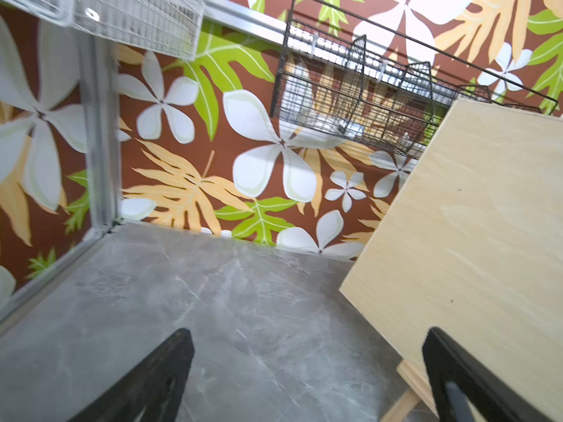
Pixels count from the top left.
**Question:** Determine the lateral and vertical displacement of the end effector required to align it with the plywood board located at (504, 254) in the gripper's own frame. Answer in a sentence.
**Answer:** It's 20.6 centimetres to the right and 6.3 centimetres down in the gripper's frame.

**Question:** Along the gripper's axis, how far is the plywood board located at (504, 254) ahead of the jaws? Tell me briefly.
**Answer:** 13.7 centimetres along the approach axis.

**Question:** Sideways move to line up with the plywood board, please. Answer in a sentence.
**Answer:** It comes to 20.6 centimetres to the right.

